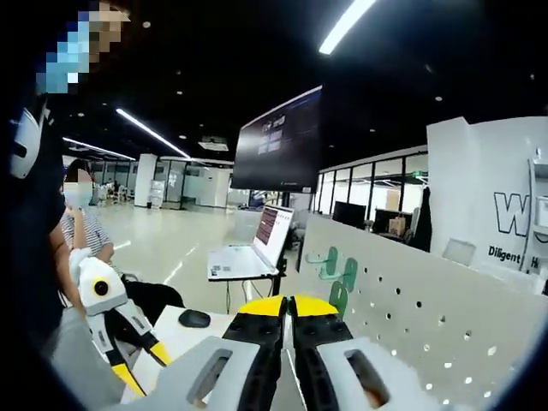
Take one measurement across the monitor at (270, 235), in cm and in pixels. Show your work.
Actual size ≈ 22.5 cm
Edge pixels: (264, 257), (280, 207)
Size in pixels = √((280 - 264)² + (257 - 207)²) = 52 px
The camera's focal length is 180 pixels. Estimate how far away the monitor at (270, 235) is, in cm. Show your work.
Depth = focal length × actual size / size in pixels = 180 × 22.5 / 52 = 77.9 cm
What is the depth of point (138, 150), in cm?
453.4
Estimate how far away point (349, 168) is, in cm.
469.6
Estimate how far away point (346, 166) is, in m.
4.765
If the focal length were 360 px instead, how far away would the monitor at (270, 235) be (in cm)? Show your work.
Depth = focal length × actual size / size in pixels = 360 × 22.5 / 52 = 155.8 cm
